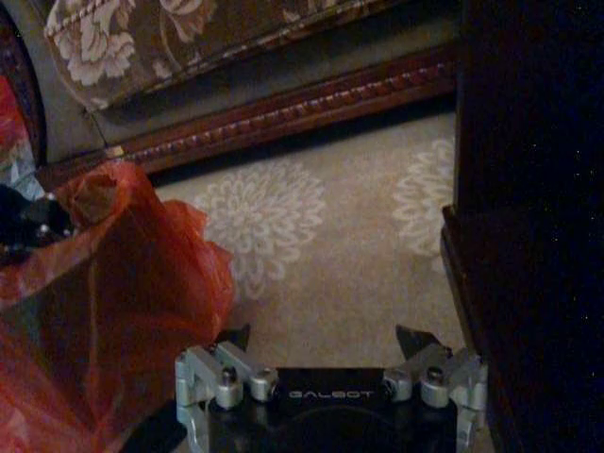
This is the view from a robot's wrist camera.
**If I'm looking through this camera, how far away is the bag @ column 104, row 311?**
The camera is 349 millimeters from the bag @ column 104, row 311.

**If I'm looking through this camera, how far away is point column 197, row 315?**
The camera is 440 millimeters from point column 197, row 315.

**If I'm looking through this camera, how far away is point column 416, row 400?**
The camera is 124 millimeters from point column 416, row 400.

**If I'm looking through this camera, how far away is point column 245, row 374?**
The camera is 132 millimeters from point column 245, row 374.

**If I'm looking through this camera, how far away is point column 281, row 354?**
The camera is 510 millimeters from point column 281, row 354.

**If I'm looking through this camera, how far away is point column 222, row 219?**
The camera is 820 millimeters from point column 222, row 219.

